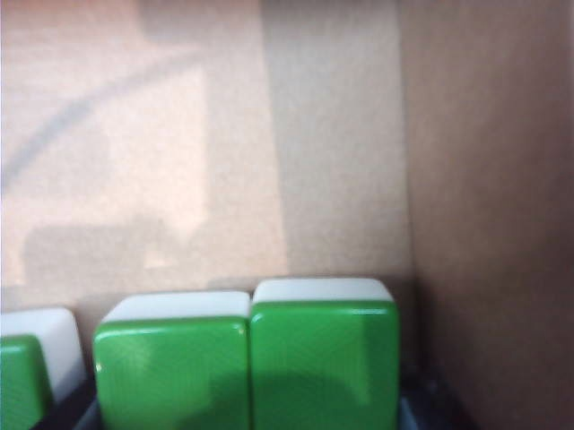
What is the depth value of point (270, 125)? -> 10 cm
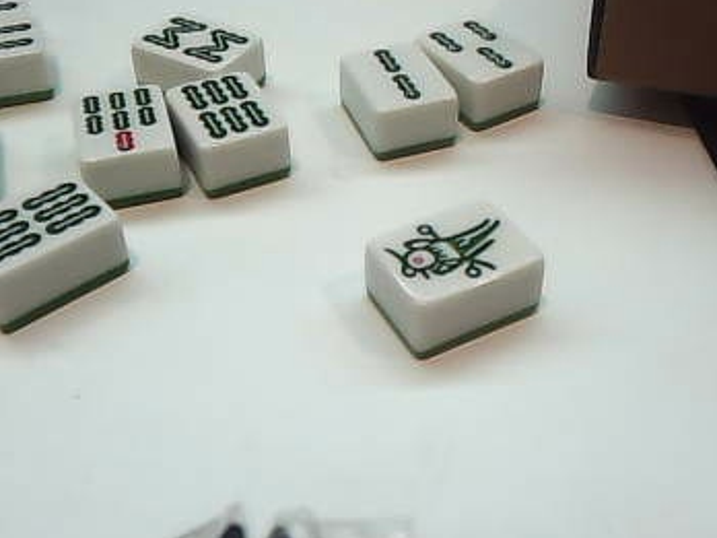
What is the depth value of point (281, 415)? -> 26 cm
